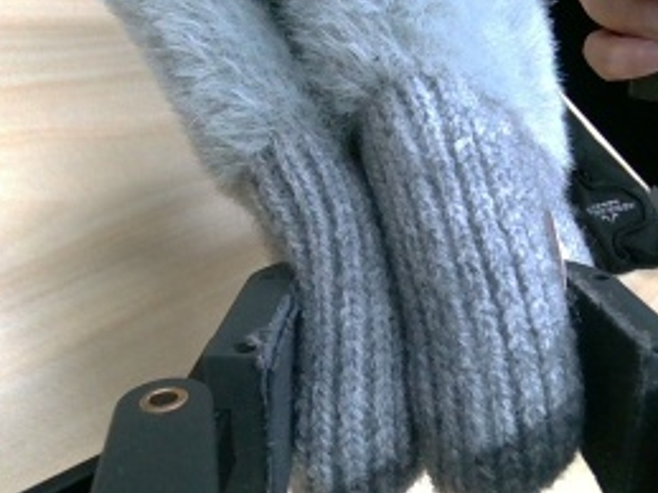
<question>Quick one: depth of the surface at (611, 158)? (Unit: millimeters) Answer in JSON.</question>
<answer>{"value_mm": 392}</answer>
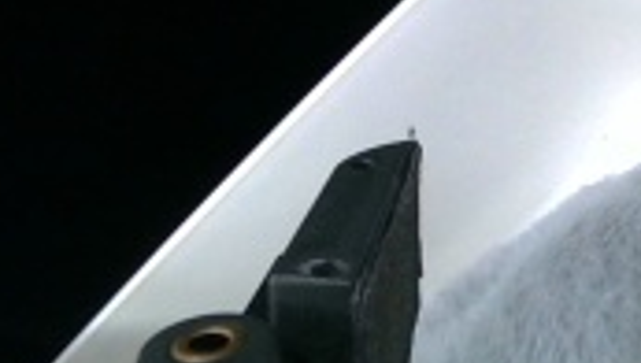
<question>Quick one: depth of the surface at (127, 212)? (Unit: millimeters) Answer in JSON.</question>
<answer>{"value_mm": 950}</answer>
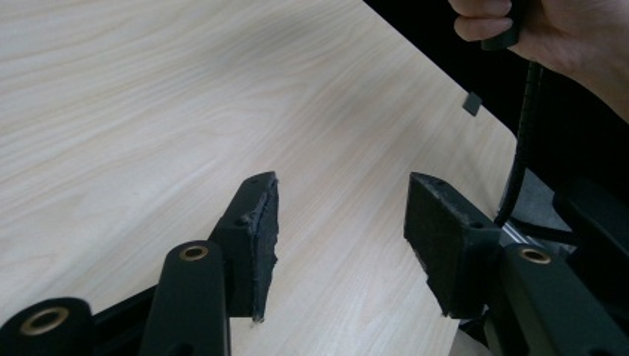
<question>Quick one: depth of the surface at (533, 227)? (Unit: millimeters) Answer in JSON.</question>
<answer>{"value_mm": 1291}</answer>
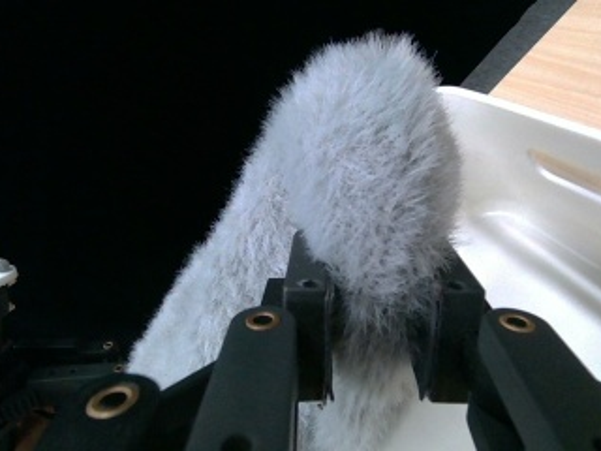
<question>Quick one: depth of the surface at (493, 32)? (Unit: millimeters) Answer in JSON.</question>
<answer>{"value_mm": 950}</answer>
